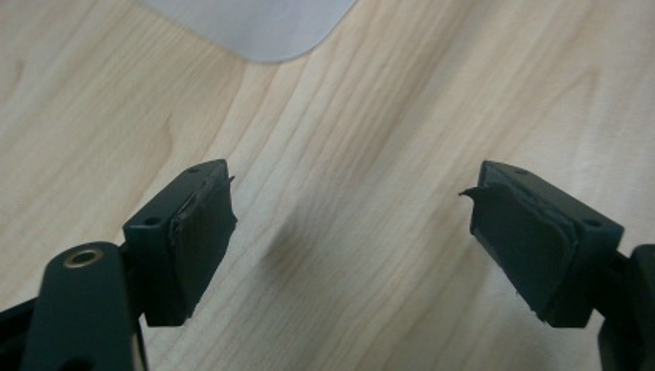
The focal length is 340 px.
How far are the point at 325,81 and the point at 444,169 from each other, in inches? It's about 2.3 in.
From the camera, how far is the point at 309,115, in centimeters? I'd estimate 13.2 cm.
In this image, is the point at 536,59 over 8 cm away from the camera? Yes.
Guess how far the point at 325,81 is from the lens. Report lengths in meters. 0.136 m or so.
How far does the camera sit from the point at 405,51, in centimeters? About 13.5 cm from the camera.
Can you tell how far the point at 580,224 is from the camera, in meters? 0.063 m, roughly.
